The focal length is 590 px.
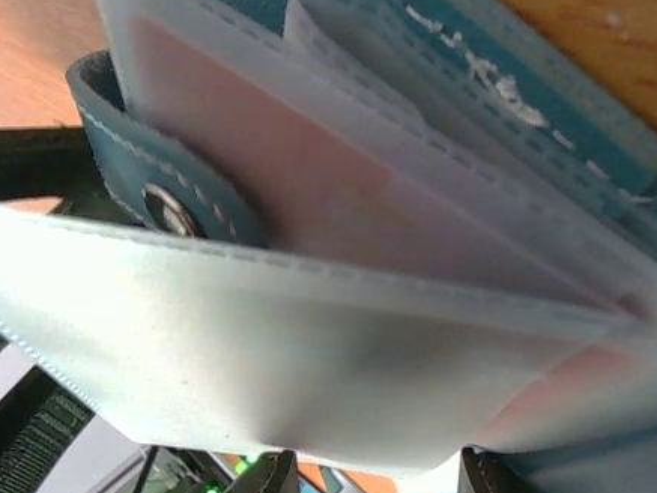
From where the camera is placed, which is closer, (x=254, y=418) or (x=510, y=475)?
(x=510, y=475)

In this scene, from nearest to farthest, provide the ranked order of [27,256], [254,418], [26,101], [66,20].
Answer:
[27,256]
[254,418]
[66,20]
[26,101]

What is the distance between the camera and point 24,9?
14.1 cm

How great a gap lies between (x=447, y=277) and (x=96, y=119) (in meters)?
0.05

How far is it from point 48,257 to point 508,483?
6.3cm

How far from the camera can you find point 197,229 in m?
0.08

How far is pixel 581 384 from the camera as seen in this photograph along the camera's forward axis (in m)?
0.06

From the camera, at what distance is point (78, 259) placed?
6.6 cm

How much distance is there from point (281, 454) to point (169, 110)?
0.170 feet

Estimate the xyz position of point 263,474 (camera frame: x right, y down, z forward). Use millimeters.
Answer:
(-9, 32, 82)

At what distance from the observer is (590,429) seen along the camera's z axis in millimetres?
66

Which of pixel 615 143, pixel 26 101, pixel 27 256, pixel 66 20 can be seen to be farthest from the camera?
pixel 26 101

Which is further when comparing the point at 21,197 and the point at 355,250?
the point at 21,197

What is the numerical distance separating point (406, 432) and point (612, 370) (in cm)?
4.1

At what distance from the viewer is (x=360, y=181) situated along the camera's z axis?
61 millimetres

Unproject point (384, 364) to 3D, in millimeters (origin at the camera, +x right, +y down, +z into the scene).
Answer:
(7, 15, 73)

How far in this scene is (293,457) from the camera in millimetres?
93

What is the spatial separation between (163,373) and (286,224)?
0.117 ft

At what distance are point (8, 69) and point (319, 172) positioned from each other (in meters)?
0.17

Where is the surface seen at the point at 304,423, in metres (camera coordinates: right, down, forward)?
(-0.004, 0.029, 0.097)

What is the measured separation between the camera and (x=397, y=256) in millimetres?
64

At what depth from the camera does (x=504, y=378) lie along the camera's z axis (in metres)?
0.07

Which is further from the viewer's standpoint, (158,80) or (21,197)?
(21,197)
